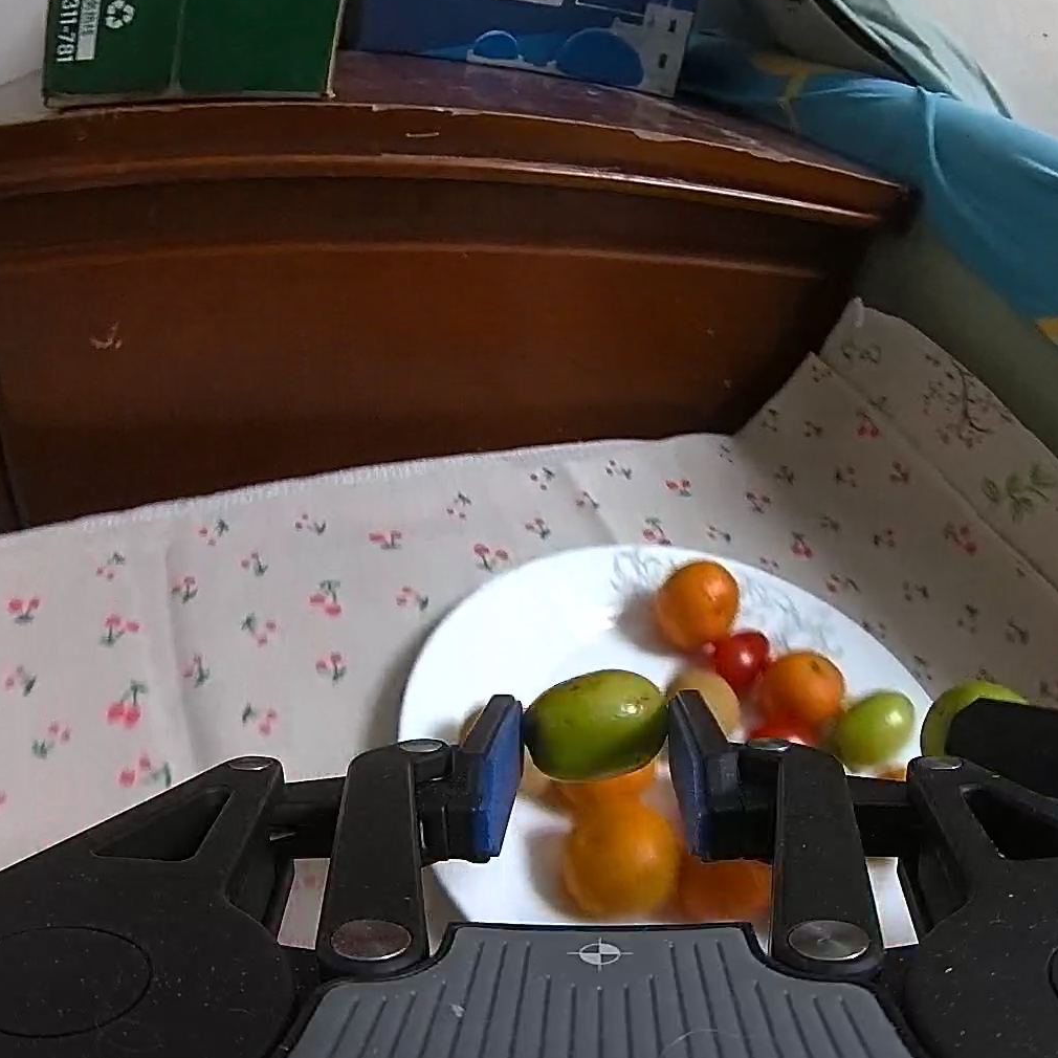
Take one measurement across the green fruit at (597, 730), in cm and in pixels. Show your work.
Physical size ~ 2.0 cm
Endpoints: (583, 674), (609, 776)
Size in pixels = sqrt((609 - 583)**2 + (776 - 674)**2) = 105 px
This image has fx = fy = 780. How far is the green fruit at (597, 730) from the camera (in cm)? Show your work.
Distance = focal length * physical size / size in pixels = 780 * 2.0 / 105 = 14.9 cm
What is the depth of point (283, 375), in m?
0.319
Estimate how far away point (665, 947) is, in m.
0.060
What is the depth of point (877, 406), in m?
0.391
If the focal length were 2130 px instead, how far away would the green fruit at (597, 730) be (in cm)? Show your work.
Distance = focal length * physical size / size in pixels = 2130 * 2.0 / 105 = 40.6 cm
